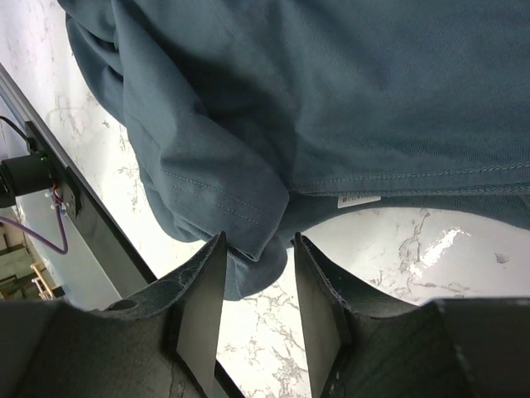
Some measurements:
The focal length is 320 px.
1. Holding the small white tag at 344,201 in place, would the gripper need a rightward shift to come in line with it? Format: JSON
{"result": true}
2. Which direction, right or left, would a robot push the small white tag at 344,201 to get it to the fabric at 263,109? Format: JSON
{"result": "left"}
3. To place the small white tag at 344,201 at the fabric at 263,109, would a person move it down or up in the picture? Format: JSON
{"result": "up"}
